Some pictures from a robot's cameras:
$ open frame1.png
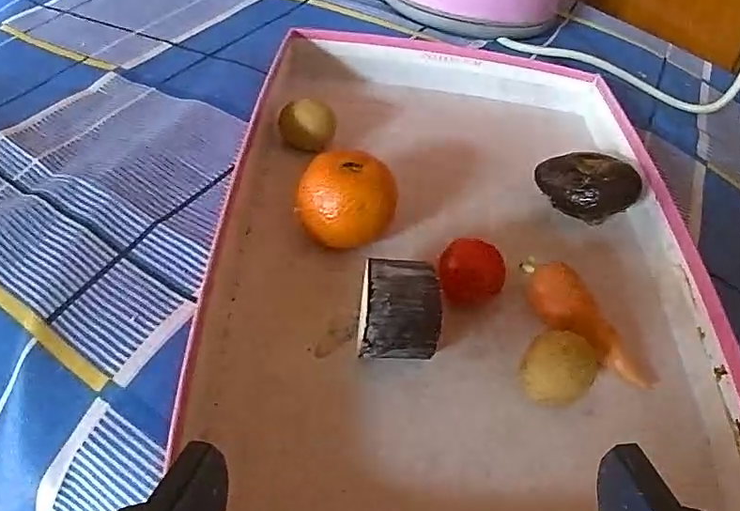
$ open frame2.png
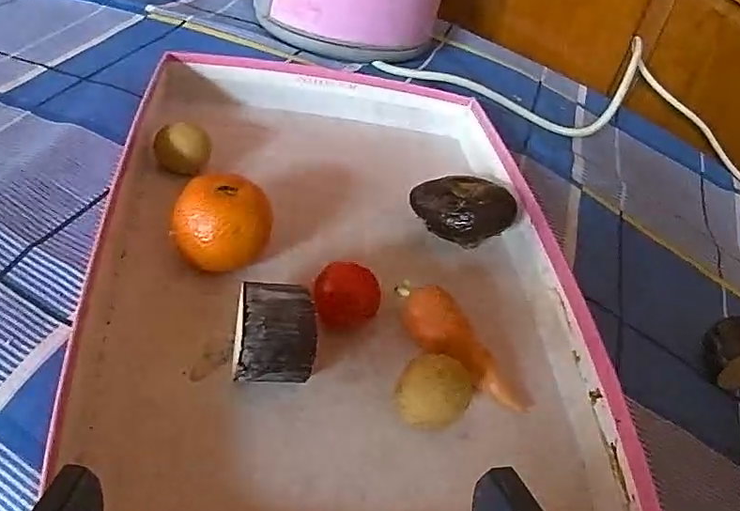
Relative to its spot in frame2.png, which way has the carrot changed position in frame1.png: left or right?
right
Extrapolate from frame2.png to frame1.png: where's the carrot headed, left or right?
right
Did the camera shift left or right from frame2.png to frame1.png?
left
